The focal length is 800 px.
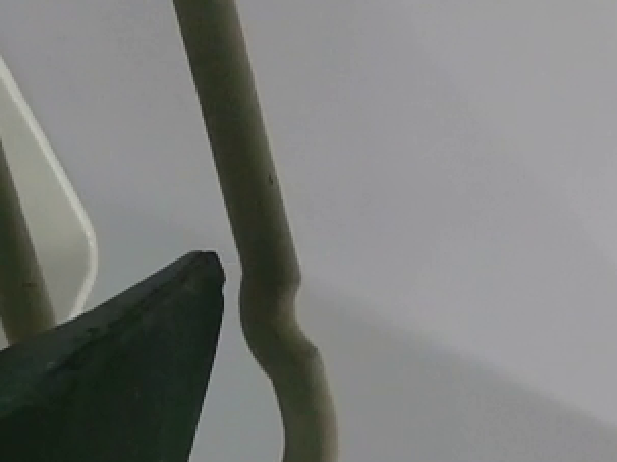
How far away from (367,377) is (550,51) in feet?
1.389

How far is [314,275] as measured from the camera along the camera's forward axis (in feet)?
2.661

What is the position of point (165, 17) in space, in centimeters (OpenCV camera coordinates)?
(-11.6, -17.7, 67.3)

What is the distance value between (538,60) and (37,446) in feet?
1.994

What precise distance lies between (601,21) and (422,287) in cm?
32.1

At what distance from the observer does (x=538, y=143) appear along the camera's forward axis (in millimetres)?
678

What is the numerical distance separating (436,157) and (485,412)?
33.7 cm

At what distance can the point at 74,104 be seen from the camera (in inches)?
29.09

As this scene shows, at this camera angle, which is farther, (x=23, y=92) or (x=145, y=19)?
(x=23, y=92)

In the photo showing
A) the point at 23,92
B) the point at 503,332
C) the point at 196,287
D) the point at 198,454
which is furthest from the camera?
the point at 198,454

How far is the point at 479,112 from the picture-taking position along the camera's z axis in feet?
2.202

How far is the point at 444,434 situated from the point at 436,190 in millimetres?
338

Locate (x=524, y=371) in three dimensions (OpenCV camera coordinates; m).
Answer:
(0.232, 0.152, 0.844)

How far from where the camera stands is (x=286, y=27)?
658 millimetres

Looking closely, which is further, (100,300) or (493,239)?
(100,300)

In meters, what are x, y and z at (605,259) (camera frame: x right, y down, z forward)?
(0.287, 0.029, 0.740)

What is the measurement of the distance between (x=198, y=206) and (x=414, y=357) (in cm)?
27.8

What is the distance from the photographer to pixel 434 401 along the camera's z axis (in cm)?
89.3

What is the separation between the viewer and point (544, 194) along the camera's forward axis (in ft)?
2.321

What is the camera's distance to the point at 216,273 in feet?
0.501

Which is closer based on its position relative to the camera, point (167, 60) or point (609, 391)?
point (167, 60)

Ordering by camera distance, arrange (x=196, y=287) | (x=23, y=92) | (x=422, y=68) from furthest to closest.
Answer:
(x=23, y=92)
(x=422, y=68)
(x=196, y=287)

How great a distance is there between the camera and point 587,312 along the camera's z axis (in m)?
0.782
